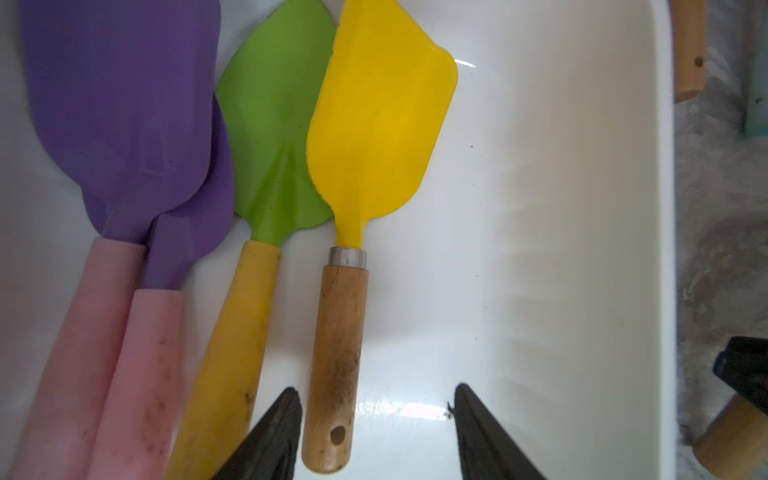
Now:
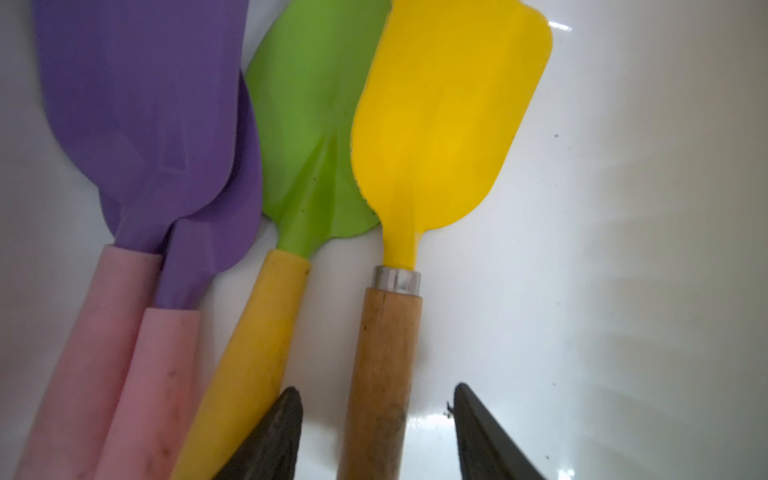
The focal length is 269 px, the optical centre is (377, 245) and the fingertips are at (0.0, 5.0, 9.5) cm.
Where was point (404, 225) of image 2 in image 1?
[351, 214]
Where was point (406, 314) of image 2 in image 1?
[355, 282]
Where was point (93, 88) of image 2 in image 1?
[78, 103]
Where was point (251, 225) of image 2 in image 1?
[225, 217]
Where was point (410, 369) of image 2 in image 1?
[361, 324]
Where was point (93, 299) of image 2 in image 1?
[86, 283]
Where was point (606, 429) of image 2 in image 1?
[517, 370]
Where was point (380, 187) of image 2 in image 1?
[331, 185]
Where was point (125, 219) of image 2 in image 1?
[112, 214]
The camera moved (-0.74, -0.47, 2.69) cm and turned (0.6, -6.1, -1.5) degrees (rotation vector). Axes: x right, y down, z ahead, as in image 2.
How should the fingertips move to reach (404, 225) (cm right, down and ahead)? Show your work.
Match in image 1: (351, 214)
Lens distortion: small
Corrected for the turn = (351, 214) rotated by (-0.6, 6.1, 1.5) degrees = (381, 217)
Parallax in x = 381 - 404 = -23 px
Pixels from centre = 381 - 377 = 4 px
Depth = (focal length * move right - pixels from centre * move ahead) / parallax = (269 * (-0.74) - 4 * 2.69) / (-23) = (-199.06 - 10.76) / (-23) = -209.82 / (-23) = 9.1 cm
Right of the camera = (x - centre x) * depth / focal length = (404 - 377) * 9.1 / 269 = 0.9 cm
Down from the camera = (y - centre y) * depth / focal length = (225 - 245) * 9.1 / 269 = -0.7 cm
From the fingertips = (right, down, depth) - fingertips = (0.9, -0.7, 9.1) - (0.0, 5.0, 9.5) = (0.9, -5.7, -0.4) cm
Is that point where the fingertips would close? no
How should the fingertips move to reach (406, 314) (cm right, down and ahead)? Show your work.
Match in image 1: (355, 282)
Lens distortion: small
Corrected for the turn = (355, 282) rotated by (-0.6, 6.1, 1.5) degrees = (383, 285)
Parallax in y = 285 - 314 = -29 px
Pixels from centre = 285 - 245 = 40 px
Depth = (focal length * move down - pixels from centre * move ahead) / parallax = (269 * (-0.47) - 40 * 2.69) / (-29) = (-126.43 - 107.6) / (-29) = -234.03 / (-29) = 8.1 cm
Right of the camera ~ 0.9 cm
Down from the camera ~ 1.9 cm
From the fingertips = (right, down, depth) - fingertips = (0.9, 1.9, 8.1) - (0.0, 5.0, 9.5) = (0.9, -3.1, -1.4) cm
Is that point where the fingertips would close? no
